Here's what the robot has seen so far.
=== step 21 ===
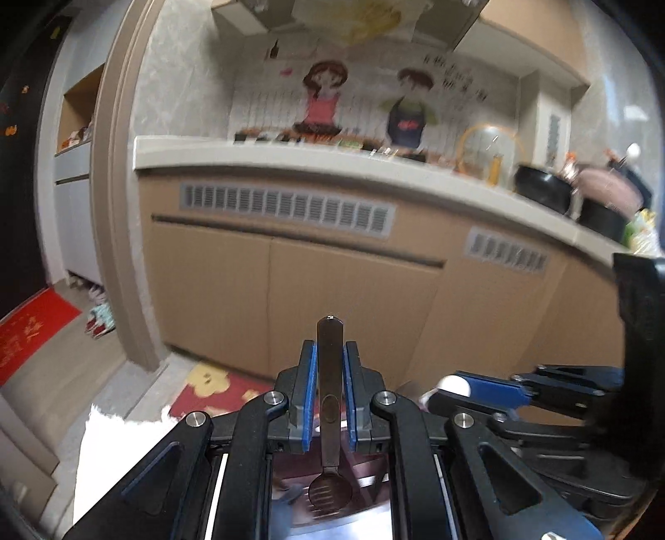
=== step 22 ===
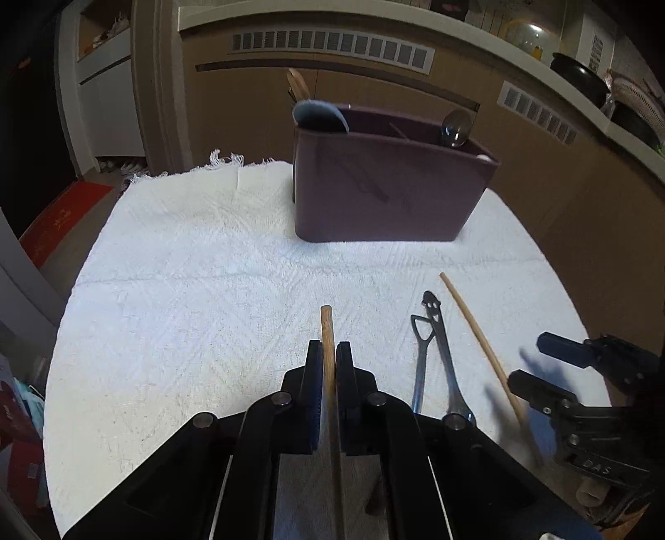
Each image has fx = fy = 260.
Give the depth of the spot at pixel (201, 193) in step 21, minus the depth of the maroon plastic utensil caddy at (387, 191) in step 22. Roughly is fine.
0.42 m
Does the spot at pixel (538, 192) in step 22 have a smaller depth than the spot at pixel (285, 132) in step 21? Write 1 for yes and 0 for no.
1
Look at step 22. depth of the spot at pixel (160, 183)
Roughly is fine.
approximately 0.27 m
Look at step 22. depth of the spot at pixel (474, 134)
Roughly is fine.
approximately 0.54 m
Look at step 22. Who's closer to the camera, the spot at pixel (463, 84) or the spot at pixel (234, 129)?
the spot at pixel (463, 84)
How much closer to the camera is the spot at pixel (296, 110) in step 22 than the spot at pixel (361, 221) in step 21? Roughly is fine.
0.46 m
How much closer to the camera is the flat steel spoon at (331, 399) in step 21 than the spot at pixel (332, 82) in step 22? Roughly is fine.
0.44 m
